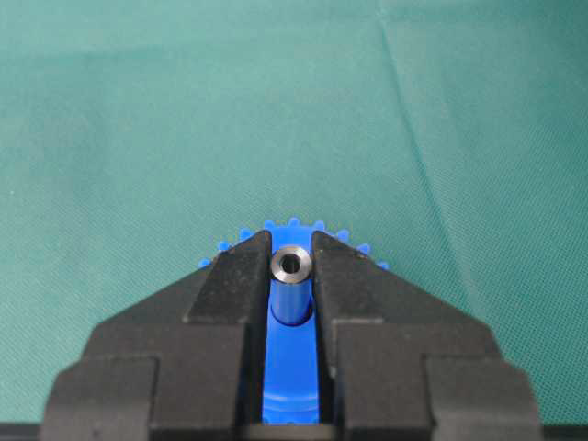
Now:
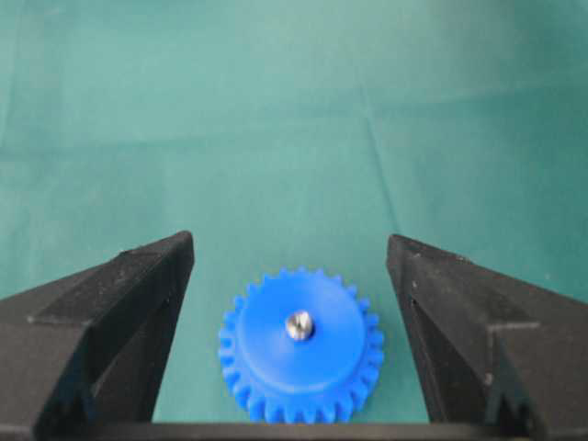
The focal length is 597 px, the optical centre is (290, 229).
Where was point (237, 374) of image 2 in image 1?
hidden
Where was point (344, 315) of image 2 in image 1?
hidden
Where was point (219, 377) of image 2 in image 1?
hidden
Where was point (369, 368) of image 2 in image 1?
hidden
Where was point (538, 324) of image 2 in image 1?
on the gripper
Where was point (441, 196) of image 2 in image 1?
[478, 123]
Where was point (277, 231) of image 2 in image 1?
[261, 168]
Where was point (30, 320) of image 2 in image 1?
on the gripper
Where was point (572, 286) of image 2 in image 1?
out of view
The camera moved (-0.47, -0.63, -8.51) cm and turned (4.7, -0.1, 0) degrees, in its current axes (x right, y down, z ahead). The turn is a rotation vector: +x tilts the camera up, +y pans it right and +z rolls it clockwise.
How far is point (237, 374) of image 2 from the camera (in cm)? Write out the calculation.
In image 1: hidden, so can't triangulate
Estimated depth ≈ 27.7 cm
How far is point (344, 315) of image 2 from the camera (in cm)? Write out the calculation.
In image 1: hidden, so can't triangulate
Estimated depth ≈ 27.7 cm
